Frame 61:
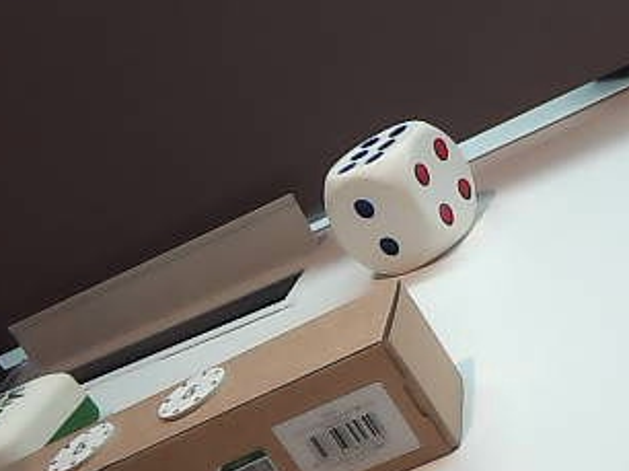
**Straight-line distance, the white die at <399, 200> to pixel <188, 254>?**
31.2 centimeters

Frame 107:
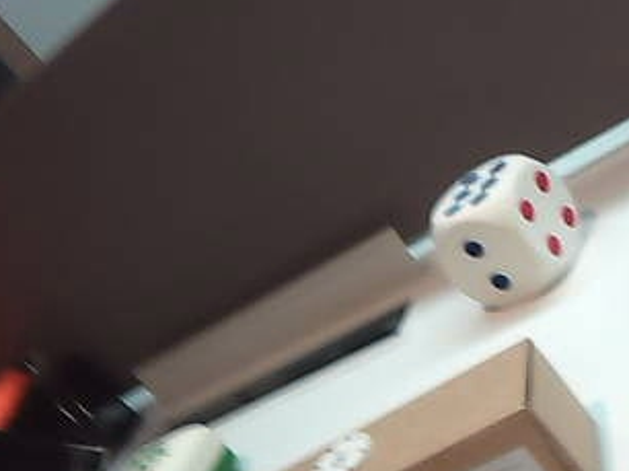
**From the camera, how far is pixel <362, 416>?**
69.6 centimeters

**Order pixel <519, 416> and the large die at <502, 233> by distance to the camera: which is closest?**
pixel <519, 416>

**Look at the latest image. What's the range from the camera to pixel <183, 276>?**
98.7 centimeters

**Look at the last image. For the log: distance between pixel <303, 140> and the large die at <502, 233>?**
27.4 centimeters

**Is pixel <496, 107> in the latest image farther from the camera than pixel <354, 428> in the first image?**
yes

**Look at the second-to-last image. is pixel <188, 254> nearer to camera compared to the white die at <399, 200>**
no

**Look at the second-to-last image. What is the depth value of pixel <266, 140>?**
85.5 centimeters

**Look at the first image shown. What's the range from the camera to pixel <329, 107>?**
82.0 centimeters

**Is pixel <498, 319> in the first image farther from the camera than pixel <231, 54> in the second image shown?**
no

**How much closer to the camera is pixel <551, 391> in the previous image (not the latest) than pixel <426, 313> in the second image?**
34.7 centimeters

